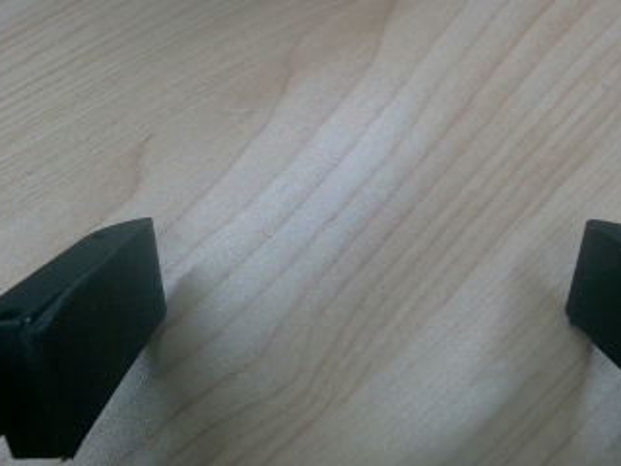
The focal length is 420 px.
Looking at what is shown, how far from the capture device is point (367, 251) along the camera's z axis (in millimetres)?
135

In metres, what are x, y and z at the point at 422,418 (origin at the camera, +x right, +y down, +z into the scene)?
(0.031, 0.051, 0.115)

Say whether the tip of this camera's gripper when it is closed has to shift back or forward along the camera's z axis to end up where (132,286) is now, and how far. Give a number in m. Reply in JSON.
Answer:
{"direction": "back", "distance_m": 0.027}

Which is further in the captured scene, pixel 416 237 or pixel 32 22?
pixel 32 22

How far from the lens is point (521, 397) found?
0.115 m

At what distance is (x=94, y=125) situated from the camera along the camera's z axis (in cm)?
16.1

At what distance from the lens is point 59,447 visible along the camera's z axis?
0.214ft

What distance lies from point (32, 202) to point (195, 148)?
0.058 meters

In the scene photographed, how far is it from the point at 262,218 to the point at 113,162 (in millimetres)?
59

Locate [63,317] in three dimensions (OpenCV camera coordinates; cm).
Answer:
(-3.7, 1.3, 6.5)

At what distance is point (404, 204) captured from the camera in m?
0.141

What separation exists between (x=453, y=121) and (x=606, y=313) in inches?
3.56

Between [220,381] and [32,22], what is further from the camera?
[32,22]

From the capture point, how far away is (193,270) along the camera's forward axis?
0.135m

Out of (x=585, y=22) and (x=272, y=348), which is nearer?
(x=272, y=348)

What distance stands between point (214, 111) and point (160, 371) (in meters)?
0.094

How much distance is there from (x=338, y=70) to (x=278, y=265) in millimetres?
84

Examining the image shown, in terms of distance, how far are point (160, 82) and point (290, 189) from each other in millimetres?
72

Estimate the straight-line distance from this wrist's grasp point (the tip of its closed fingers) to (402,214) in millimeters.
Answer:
33

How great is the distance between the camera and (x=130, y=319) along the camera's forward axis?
0.276 feet

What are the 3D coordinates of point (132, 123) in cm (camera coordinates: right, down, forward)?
(-6.6, -4.1, 16.0)

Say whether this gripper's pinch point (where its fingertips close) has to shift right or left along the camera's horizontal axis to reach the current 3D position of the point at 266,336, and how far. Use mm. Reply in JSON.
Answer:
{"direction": "left", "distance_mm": 28}

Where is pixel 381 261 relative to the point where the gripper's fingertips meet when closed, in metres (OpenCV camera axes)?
(0.007, 0.007, 0.022)

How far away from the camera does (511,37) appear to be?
0.557ft

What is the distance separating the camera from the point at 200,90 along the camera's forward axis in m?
0.166
